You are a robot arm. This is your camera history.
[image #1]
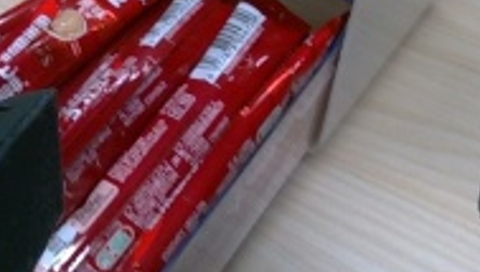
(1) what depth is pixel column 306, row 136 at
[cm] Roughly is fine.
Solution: The range from the camera to pixel column 306, row 136 is 21 cm.
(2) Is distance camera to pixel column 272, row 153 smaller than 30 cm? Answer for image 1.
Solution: Yep
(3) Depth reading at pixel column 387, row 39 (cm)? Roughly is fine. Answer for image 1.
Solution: Pixel column 387, row 39 appears at a camera distance of 24 cm.
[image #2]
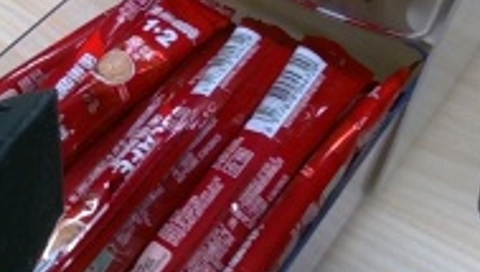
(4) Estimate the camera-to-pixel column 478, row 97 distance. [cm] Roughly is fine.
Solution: In this image, the depth of pixel column 478, row 97 is roughly 28 cm.
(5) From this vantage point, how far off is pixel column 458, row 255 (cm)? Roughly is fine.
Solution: The range from the camera to pixel column 458, row 255 is 23 cm.
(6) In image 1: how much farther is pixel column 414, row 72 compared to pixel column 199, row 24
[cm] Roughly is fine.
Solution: With pixel column 199, row 24 set to zero depth, pixel column 414, row 72 sits at 10 cm.
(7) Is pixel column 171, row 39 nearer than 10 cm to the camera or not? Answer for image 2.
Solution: Nope
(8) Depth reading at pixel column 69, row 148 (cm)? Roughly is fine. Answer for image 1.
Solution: From where the picture was taken, pixel column 69, row 148 is about 16 cm away.
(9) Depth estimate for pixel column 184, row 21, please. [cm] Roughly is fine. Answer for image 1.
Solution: The z-distance from the camera to pixel column 184, row 21 is 19 cm.
